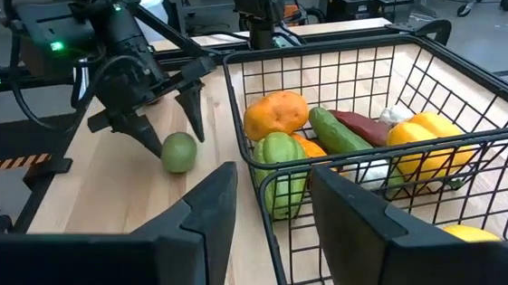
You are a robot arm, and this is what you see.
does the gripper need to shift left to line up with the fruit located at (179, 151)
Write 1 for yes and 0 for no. 1
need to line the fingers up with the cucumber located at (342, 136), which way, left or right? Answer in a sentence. The lateral correction needed for the cucumber located at (342, 136) is to the right.
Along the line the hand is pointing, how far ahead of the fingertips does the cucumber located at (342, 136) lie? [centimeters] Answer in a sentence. To be level with the cucumber located at (342, 136), the gripper must still advance 25.1 cm.
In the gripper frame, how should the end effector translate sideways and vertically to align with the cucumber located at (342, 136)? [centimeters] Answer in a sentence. The gripper should go 10.8 cm to the right and 9.1 cm down.
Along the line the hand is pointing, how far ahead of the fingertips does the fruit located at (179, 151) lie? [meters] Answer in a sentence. The forward offset of the fruit located at (179, 151) from the gripper's fingertips along the gripper's pointing direction is 0.247 m.
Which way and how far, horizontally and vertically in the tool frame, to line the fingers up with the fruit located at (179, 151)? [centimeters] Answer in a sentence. Move the gripper 10.1 cm to the left and 11.1 cm down.
